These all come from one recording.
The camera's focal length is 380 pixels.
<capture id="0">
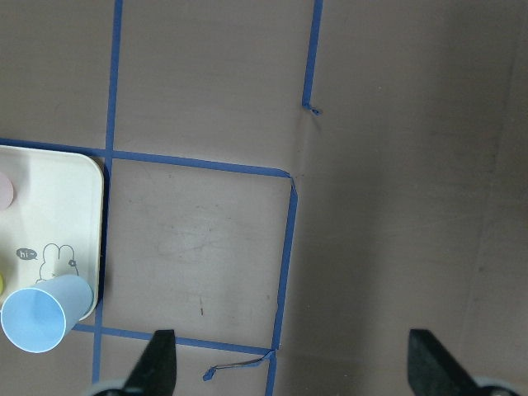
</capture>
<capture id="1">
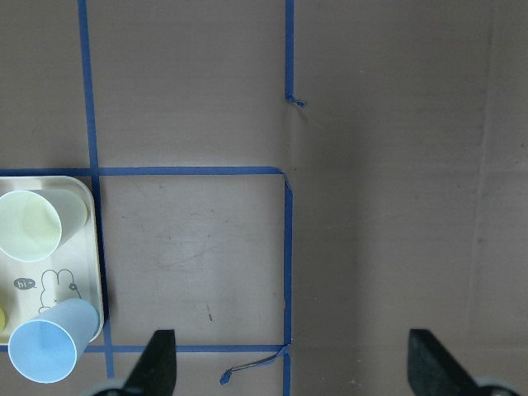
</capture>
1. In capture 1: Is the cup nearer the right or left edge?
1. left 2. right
1
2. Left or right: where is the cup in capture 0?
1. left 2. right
1
